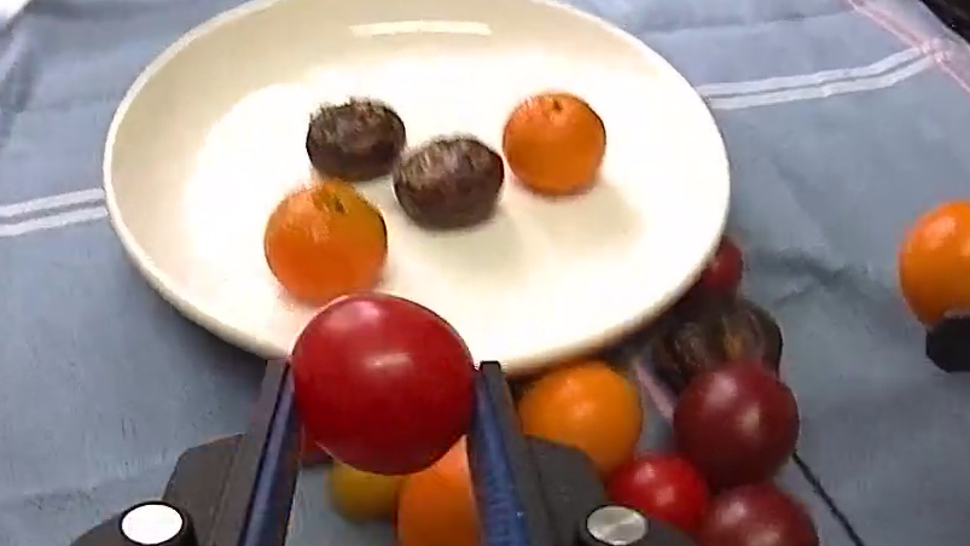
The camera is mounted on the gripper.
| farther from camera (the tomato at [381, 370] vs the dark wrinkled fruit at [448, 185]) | The dark wrinkled fruit. |
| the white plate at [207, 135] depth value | 13.0 in. |
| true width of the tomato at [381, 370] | 1.1 in. |
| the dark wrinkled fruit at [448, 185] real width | 1.6 in. |
